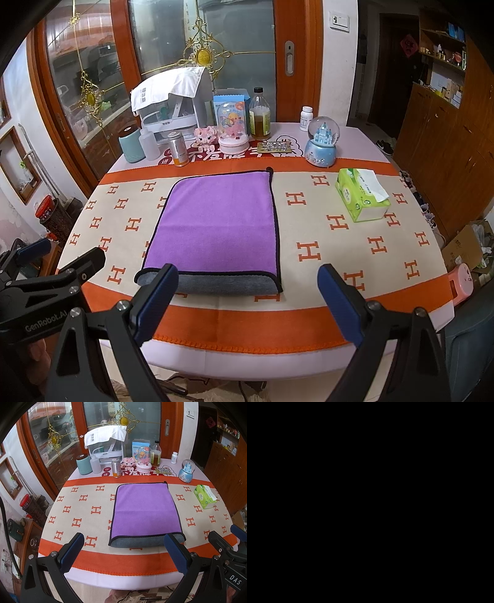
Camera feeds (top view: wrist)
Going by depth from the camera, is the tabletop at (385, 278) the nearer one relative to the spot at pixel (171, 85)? yes
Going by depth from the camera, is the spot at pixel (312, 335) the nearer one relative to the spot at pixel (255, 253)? yes
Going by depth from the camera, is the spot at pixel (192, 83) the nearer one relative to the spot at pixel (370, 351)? no
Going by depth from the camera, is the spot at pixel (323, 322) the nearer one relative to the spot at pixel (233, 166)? yes
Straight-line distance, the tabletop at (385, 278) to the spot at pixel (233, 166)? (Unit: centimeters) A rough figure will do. 52 centimetres
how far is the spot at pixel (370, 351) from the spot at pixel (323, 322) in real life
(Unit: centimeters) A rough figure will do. 28 centimetres
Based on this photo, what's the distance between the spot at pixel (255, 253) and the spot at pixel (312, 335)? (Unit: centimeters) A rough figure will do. 20 centimetres
